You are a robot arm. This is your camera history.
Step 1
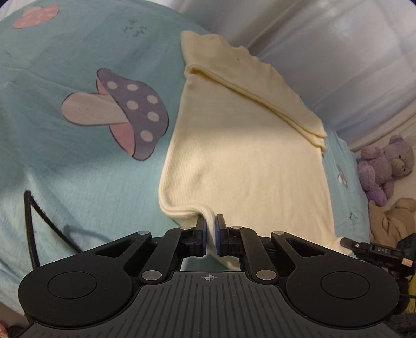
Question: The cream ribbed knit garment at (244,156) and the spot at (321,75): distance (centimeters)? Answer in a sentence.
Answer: The segment joining the cream ribbed knit garment at (244,156) and the spot at (321,75) has a length of 63.1 centimetres.

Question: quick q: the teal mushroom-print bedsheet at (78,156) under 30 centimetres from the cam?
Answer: Yes

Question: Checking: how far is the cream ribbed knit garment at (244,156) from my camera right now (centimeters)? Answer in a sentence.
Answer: The cream ribbed knit garment at (244,156) lies at roughly 29.1 centimetres from the camera.

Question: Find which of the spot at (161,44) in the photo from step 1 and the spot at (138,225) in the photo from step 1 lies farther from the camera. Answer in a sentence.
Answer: In terms of distance to the camera, between the spot at (161,44) in the photo from step 1 and the spot at (138,225) in the photo from step 1 the larger belongs to the spot at (161,44) in the photo from step 1.

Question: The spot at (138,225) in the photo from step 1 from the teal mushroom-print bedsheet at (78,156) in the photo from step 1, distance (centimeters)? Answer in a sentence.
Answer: Going straight from the spot at (138,225) in the photo from step 1 to the teal mushroom-print bedsheet at (78,156) in the photo from step 1 covers 9.6 centimetres.

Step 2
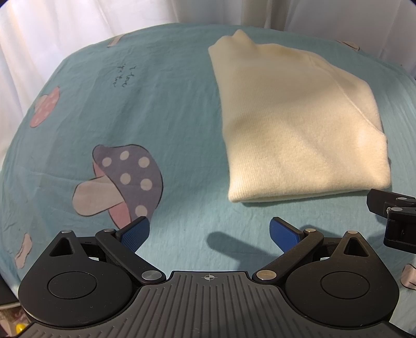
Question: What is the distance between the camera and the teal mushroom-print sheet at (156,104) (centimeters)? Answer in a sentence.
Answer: The z-distance from the camera to the teal mushroom-print sheet at (156,104) is 28.4 centimetres.

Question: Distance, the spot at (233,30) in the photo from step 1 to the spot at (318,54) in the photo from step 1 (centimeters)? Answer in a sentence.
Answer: The distance from the spot at (233,30) in the photo from step 1 to the spot at (318,54) in the photo from step 1 is 33.3 centimetres.

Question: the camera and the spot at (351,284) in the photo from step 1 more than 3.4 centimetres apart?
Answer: Yes

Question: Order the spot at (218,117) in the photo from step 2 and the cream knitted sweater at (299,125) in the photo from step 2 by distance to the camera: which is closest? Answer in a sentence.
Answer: Of the cream knitted sweater at (299,125) in the photo from step 2 and the spot at (218,117) in the photo from step 2, the one nearer the lens is the cream knitted sweater at (299,125) in the photo from step 2.

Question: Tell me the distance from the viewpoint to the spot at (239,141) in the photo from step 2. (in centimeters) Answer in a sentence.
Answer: Looking through the camera, the spot at (239,141) in the photo from step 2 is about 19.3 centimetres away.

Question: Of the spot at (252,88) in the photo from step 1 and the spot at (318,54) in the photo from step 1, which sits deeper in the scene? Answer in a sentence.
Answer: For the spot at (252,88) in the photo from step 1 versus the spot at (318,54) in the photo from step 1, the deeper object is the spot at (318,54) in the photo from step 1.

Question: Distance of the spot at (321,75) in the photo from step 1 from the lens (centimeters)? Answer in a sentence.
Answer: The distance between the lens and the spot at (321,75) in the photo from step 1 is 61.5 centimetres.

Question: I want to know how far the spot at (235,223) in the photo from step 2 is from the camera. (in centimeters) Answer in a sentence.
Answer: The depth of the spot at (235,223) in the photo from step 2 is 20.2 centimetres.

